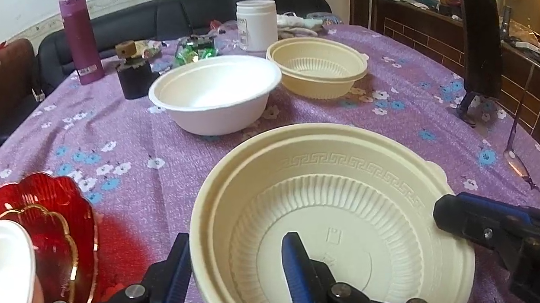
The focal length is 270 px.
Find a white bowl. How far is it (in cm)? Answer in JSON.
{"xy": [218, 94], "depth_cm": 34.7}
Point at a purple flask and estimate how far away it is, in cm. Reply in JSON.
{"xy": [72, 5], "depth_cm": 40.1}
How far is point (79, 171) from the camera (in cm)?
27.3
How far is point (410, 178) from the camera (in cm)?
14.3
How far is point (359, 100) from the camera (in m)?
0.336
